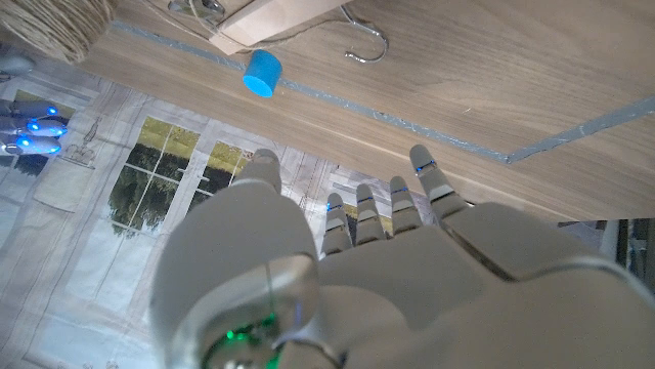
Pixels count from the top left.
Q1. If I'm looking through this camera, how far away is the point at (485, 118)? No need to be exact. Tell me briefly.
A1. 26 cm or so.

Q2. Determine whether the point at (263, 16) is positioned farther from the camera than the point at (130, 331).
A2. no

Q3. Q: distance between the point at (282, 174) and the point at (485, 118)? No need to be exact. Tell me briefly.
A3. They're about 43 cm apart.

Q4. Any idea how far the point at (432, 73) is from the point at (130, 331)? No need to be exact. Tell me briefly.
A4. I'd say 71 cm.

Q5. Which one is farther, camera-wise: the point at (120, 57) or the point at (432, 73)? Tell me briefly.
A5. That's the point at (120, 57).

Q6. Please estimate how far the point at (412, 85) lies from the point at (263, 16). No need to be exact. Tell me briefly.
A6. Straight line: 17 cm.

